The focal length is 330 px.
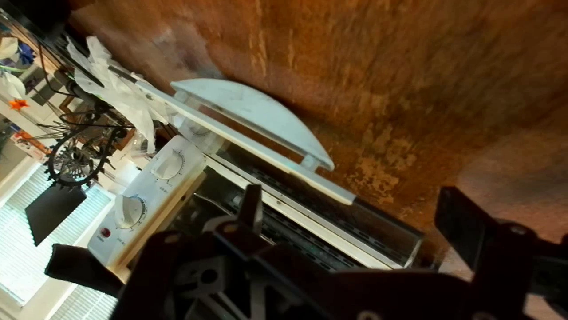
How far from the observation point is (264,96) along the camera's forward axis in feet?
0.671

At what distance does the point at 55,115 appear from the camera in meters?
2.100

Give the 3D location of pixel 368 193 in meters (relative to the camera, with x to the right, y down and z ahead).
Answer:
(0.066, 0.026, 0.265)

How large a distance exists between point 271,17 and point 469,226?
0.121 m

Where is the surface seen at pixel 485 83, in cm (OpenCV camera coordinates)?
(6.5, -2.5, 10.6)

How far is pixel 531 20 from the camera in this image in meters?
0.082

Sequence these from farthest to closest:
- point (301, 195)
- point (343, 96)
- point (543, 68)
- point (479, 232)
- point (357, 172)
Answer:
1. point (301, 195)
2. point (357, 172)
3. point (343, 96)
4. point (479, 232)
5. point (543, 68)

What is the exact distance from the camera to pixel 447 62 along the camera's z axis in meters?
0.108

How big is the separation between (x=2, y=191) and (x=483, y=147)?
2946mm

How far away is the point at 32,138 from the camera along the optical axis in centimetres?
209.3

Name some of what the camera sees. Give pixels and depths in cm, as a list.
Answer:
- handle (262, 111): 20.5 cm

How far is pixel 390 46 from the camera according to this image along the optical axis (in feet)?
0.384

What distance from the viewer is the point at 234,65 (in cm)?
20.8

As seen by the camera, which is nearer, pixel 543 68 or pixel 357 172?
pixel 543 68

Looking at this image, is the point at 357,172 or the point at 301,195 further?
the point at 301,195

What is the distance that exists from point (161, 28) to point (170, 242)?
0.181 meters

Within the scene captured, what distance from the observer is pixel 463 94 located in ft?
0.380

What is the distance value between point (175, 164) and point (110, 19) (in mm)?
179
